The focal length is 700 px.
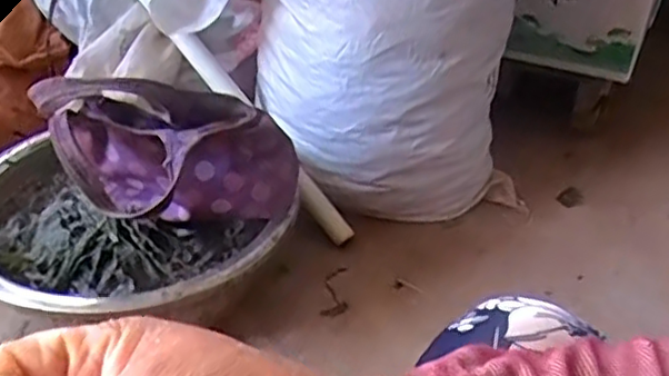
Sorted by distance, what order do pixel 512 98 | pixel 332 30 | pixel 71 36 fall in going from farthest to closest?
pixel 512 98 → pixel 71 36 → pixel 332 30

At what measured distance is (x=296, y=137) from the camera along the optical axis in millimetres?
1052

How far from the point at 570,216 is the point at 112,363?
3.434ft

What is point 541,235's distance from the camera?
1129 millimetres

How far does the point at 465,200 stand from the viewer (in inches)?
44.11

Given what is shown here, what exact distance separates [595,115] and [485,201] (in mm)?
343

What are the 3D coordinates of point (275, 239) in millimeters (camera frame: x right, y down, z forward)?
(-71, 62, 839)

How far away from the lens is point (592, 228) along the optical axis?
3.707 ft

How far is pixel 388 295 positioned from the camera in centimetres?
98.0

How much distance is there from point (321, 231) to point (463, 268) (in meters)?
0.219

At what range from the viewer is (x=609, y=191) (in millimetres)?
1438

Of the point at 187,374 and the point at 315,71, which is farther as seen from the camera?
the point at 315,71

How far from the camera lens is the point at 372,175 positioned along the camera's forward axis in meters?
1.026

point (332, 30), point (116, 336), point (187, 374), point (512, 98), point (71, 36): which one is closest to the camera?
point (187, 374)

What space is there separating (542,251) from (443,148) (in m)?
0.230

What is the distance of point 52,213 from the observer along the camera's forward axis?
0.882 m

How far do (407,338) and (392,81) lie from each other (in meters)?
0.345

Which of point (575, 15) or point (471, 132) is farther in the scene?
point (575, 15)

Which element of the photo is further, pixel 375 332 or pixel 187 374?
pixel 375 332

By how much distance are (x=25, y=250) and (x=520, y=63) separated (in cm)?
89.9

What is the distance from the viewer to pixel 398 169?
1018 mm

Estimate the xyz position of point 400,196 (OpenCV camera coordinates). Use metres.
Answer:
(0.099, 0.013, 1.057)

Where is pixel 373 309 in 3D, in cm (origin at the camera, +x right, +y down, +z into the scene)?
(5.4, 16.7, 96.5)
